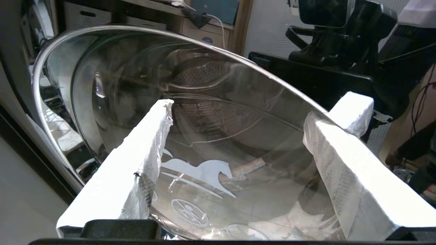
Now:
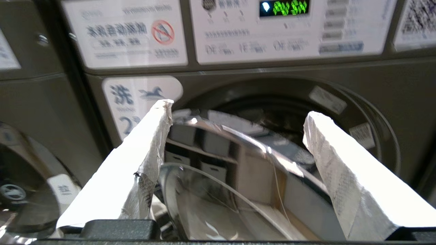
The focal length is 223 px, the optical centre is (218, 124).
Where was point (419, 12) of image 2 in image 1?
out of view
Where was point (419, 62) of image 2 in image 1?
out of view
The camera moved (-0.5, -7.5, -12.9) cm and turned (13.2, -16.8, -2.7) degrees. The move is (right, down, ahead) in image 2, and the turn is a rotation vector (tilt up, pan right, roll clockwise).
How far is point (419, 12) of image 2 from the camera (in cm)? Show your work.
In image 1: out of view, so can't triangulate
Depth by eye ~ 30.4 cm
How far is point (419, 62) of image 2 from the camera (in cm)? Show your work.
In image 1: out of view, so can't triangulate
Depth by eye ~ 34.4 cm
